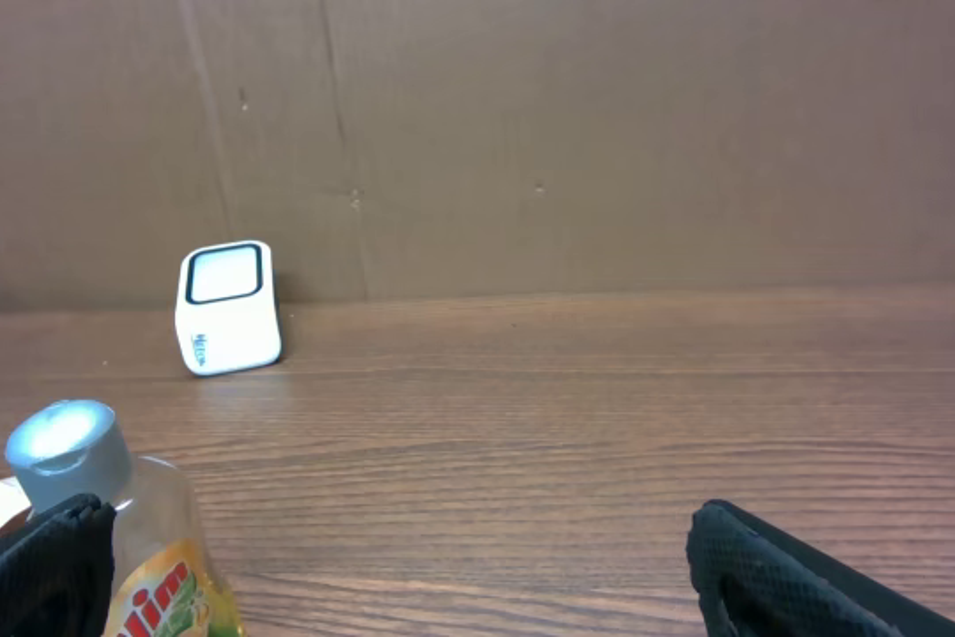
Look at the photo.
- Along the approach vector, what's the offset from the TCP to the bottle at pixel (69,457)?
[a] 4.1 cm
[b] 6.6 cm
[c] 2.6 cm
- [b] 6.6 cm
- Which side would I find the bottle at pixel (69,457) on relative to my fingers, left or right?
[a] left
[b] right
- [a] left
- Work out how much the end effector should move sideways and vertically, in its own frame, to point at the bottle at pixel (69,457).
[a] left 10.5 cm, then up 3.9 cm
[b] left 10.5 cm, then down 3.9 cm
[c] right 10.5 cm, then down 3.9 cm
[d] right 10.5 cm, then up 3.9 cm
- [b] left 10.5 cm, then down 3.9 cm
